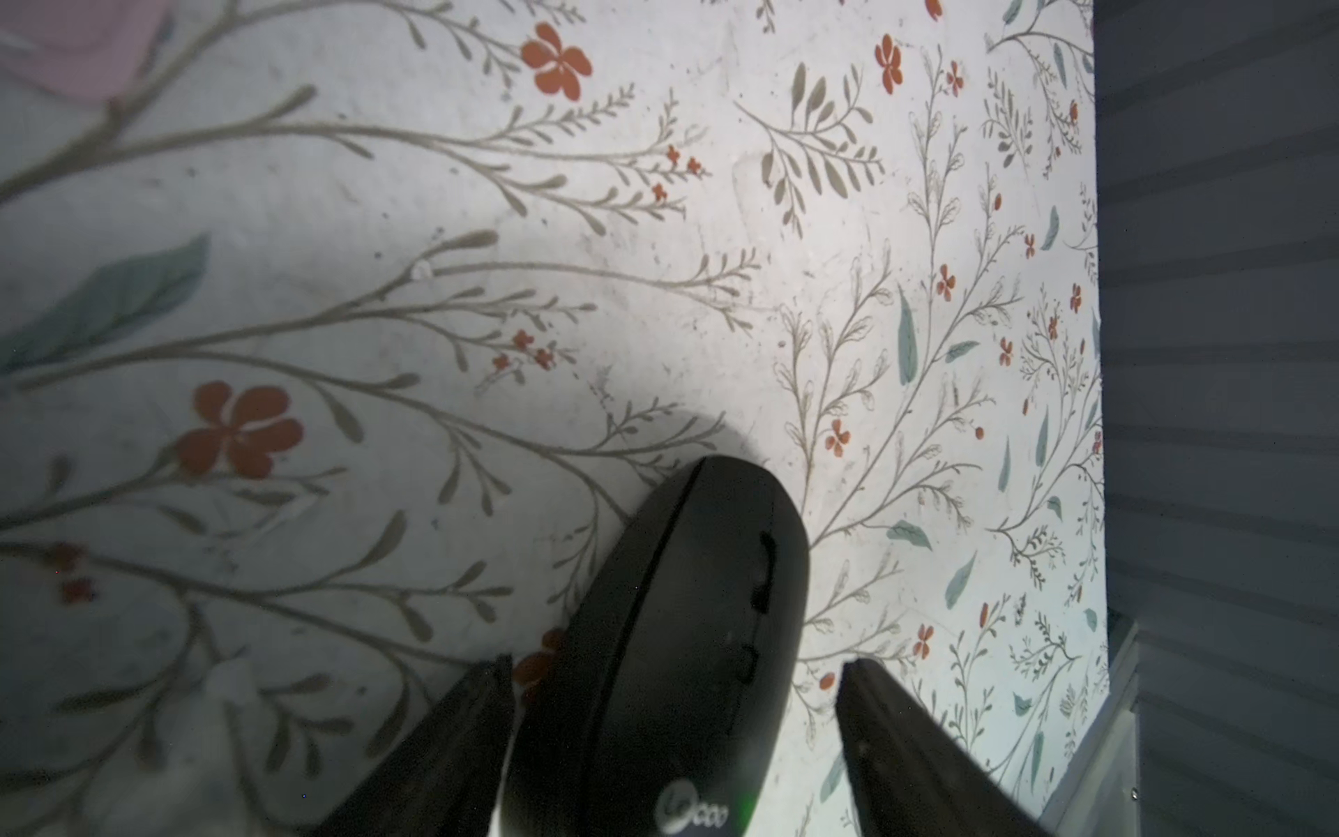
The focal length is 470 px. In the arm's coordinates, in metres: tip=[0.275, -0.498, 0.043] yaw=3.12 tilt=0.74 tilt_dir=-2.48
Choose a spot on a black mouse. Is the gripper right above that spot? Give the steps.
Black mouse: pixel (653, 719)
Spot straight below the gripper: (668, 684)
Gap right in the image ≈ -0.008 m
Gap up in the image ≈ 0.000 m
Image right, in the arm's axes = (cos(yaw), sin(yaw)) = (cos(3.12), sin(3.12)) = (-1.000, 0.022)
Image up, in the arm's axes = (-sin(yaw), cos(yaw)) = (-0.022, -1.000)
Move = gap right × image right + gap up × image up = -0.008 × (-1.000, 0.022) + 0.000 × (-0.022, -1.000) = (0.008, 0.000) m
New position = tip + move = (0.275, -0.498) + (0.008, 0.000) = (0.283, -0.498) m
Length of the move = √(0.008² + 0.000²) = 0.008 m
Lined up (within 0.02 m)? 0.008 < 0.02, so yes
